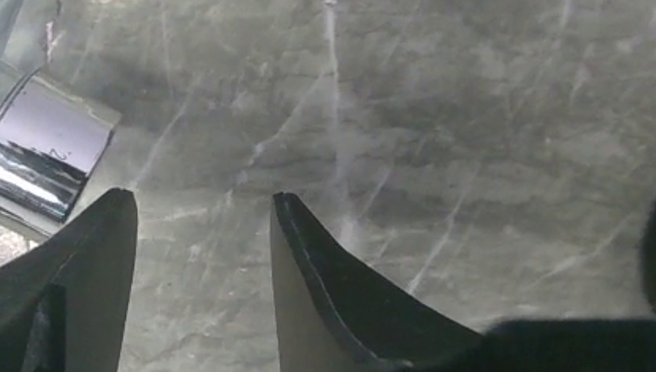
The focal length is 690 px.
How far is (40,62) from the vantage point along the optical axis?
17.7 centimetres

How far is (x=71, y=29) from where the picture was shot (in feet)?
0.576

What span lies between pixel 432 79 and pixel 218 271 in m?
0.082

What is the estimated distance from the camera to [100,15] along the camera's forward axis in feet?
0.576

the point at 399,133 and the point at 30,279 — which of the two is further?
the point at 399,133

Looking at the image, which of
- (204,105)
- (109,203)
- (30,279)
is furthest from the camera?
(204,105)

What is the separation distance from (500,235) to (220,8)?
0.341 feet

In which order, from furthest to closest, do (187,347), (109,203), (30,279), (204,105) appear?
1. (187,347)
2. (204,105)
3. (109,203)
4. (30,279)

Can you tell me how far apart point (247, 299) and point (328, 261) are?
4.26 inches

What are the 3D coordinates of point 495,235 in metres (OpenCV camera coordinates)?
(0.048, 0.014, 0.211)

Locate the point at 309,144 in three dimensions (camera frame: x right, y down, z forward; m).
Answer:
(-0.006, -0.012, 0.195)

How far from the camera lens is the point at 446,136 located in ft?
0.656

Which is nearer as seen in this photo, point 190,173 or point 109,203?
point 109,203

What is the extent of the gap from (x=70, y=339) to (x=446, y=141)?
137mm

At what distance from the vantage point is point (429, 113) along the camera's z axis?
0.648 feet

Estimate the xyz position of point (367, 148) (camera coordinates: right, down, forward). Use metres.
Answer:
(0.010, -0.011, 0.198)

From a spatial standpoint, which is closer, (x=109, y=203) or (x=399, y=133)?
(x=109, y=203)

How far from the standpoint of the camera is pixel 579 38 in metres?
0.197

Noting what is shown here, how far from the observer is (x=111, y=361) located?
0.115 meters

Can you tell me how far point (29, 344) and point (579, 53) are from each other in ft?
0.563

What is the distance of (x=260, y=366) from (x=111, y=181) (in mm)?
72

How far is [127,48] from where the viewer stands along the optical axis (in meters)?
0.179

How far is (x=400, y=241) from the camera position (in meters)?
0.207
